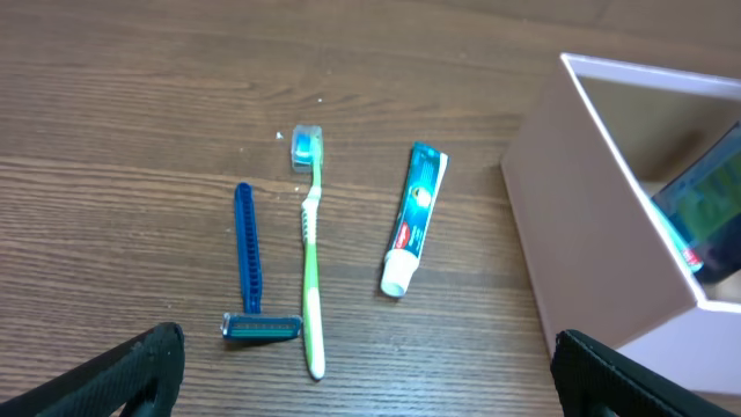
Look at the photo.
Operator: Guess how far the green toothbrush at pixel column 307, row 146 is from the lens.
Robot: ~28.9 centimetres
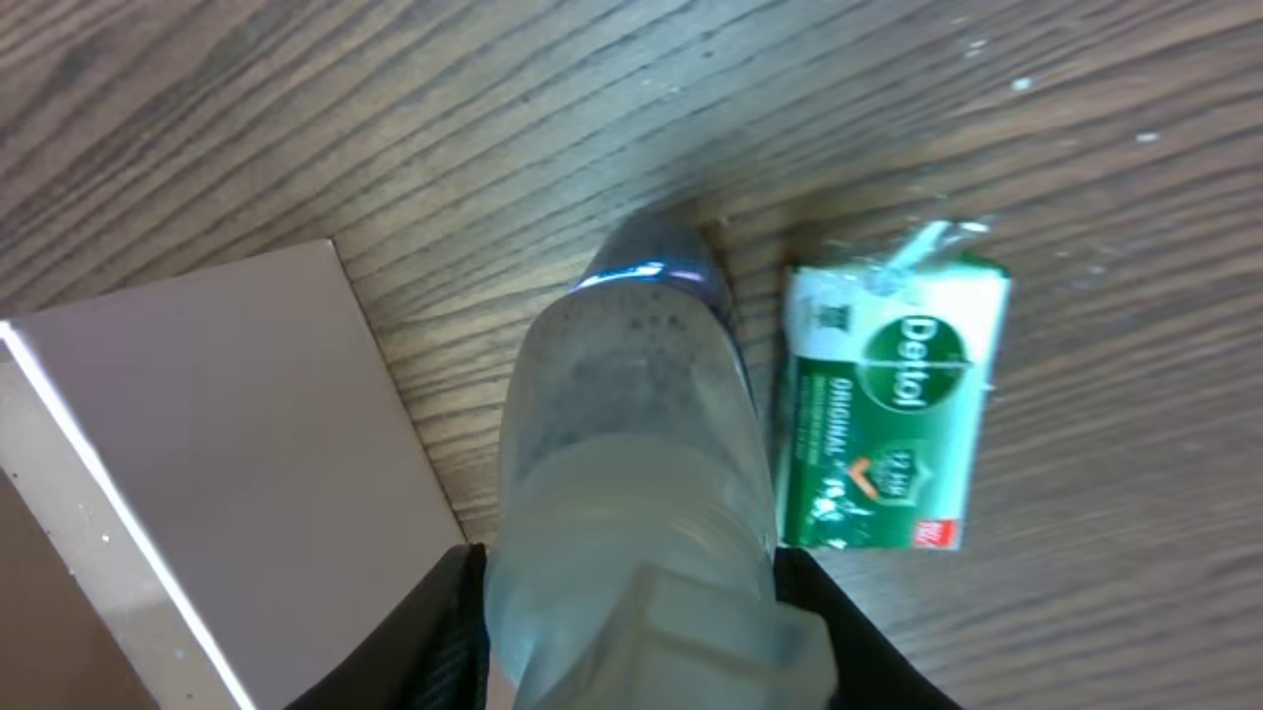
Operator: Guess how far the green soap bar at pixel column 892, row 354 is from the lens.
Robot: ~17.2 centimetres
